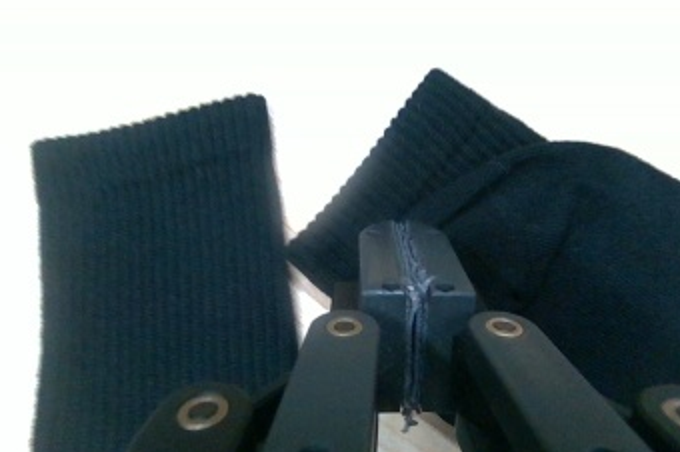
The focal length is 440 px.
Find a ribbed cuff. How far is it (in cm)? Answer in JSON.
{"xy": [449, 133], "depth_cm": 11.1}
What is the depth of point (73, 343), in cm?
12.2
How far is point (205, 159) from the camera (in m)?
0.132
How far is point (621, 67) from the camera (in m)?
0.131
